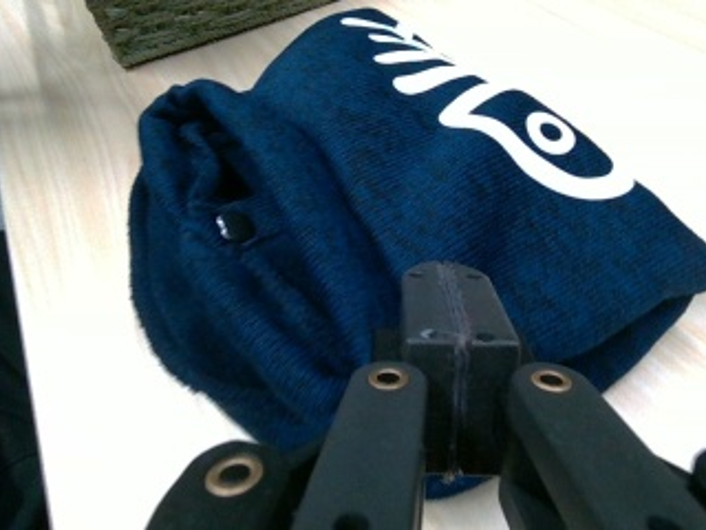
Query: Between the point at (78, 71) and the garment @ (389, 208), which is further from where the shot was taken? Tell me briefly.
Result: Probably the point at (78, 71).
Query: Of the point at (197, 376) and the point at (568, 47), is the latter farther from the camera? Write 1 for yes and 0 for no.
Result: 1
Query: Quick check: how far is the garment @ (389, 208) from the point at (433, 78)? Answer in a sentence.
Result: They're about 6.7 cm apart.
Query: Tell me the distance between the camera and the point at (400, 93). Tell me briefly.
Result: Estimated at 18.0 cm.
